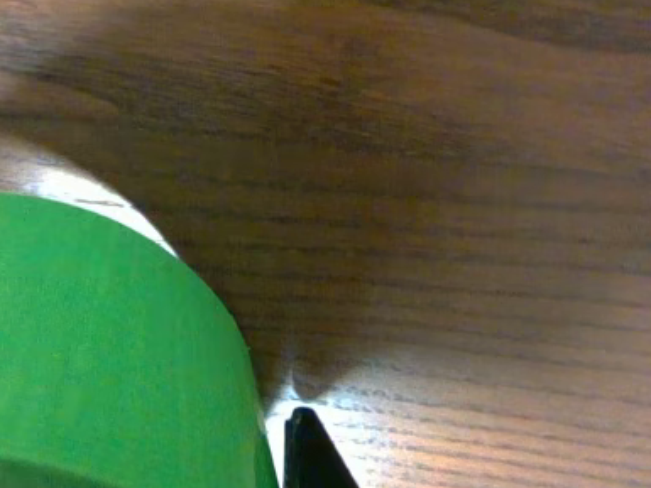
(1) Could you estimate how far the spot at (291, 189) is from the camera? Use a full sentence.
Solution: From the viewpoint of this photo, the spot at (291, 189) is 90 millimeters away.
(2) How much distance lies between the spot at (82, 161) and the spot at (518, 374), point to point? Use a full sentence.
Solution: A string stretched from the spot at (82, 161) to the spot at (518, 374) would measure 85 millimeters.
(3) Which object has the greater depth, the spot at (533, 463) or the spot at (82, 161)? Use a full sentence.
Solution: Of the spot at (533, 463) and the spot at (82, 161), the one with the larger depth is the spot at (533, 463).
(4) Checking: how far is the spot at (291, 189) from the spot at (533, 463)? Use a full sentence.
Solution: The spot at (533, 463) lies at a distance from the spot at (291, 189) of about 72 millimeters.
